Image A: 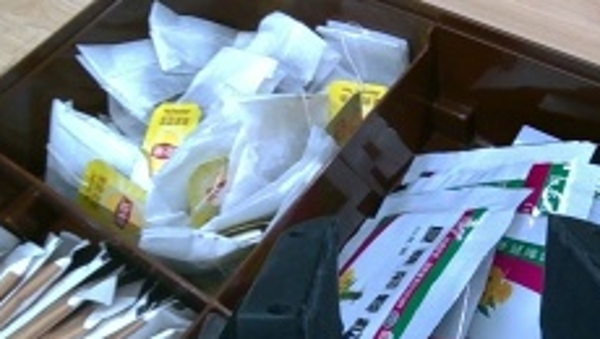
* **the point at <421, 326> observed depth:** 15 cm
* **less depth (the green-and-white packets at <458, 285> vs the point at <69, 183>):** The green-and-white packets at <458, 285>
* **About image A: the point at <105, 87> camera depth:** 24 cm
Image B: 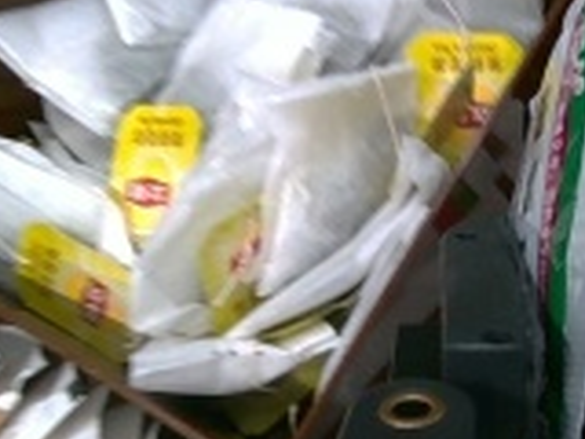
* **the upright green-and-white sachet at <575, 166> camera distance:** 8 cm
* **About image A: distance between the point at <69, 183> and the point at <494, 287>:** 16 cm
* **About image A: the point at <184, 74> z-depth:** 25 cm
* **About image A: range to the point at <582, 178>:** 17 cm
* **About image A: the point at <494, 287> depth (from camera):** 16 cm
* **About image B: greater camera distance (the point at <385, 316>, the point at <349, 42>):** The point at <349, 42>
